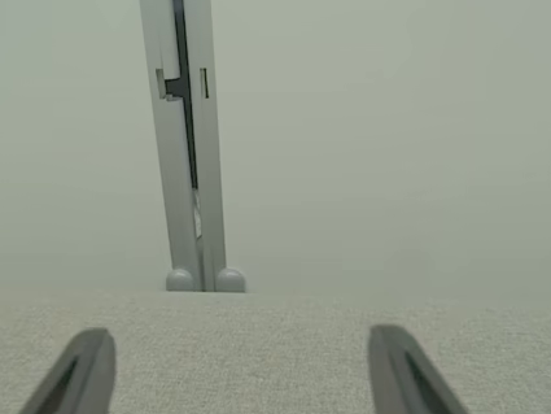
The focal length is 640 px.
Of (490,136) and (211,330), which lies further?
(490,136)

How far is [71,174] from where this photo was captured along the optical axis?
843 mm

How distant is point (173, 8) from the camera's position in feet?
2.532

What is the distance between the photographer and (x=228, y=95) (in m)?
0.793

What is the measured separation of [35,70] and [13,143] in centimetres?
10.3

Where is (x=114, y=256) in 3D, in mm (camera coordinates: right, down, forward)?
(-223, 69, 875)

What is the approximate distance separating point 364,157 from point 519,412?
1.585 ft

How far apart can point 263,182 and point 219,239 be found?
0.100 meters

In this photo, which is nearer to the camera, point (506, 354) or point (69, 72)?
point (506, 354)

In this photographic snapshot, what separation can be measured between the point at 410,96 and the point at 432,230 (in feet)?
0.551

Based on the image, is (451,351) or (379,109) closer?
(451,351)

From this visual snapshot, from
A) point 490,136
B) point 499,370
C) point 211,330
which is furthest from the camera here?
point 490,136

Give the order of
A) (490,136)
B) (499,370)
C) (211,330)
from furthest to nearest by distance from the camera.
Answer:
(490,136) > (211,330) > (499,370)

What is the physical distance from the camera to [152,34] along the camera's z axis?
0.779 metres

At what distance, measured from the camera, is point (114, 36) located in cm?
78.3

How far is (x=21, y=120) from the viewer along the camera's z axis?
32.52 inches

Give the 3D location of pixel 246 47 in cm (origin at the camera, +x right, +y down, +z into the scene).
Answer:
(-3.4, -18.3, 77.3)

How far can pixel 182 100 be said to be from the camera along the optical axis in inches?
31.68

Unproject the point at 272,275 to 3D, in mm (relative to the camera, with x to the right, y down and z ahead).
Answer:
(-3, 94, 865)

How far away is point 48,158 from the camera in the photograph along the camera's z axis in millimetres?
839

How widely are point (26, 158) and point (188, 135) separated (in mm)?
223

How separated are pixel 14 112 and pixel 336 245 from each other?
451 mm

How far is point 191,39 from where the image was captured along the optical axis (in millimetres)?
777
